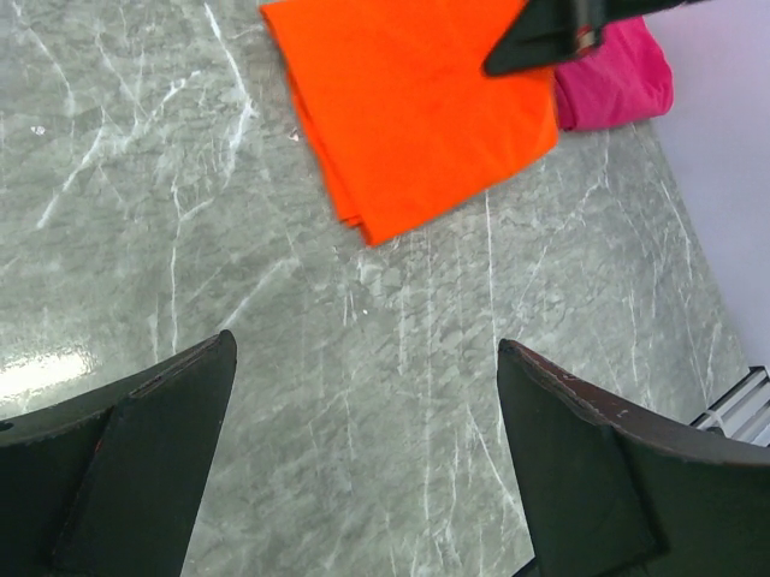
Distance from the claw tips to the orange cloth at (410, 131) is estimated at 30.7 cm.
